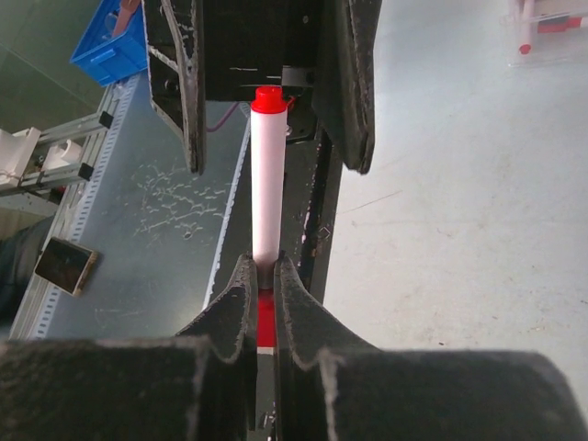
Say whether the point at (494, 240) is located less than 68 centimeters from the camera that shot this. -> Yes.
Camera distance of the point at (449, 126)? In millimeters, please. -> About 427 millimeters from the camera.
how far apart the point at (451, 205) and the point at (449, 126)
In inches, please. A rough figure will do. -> Roughly 4 inches in a straight line.
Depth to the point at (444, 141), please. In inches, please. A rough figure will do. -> Estimated at 17 inches.
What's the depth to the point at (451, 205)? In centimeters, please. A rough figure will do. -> Roughly 39 centimeters from the viewpoint.
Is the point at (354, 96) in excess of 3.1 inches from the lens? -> Yes.
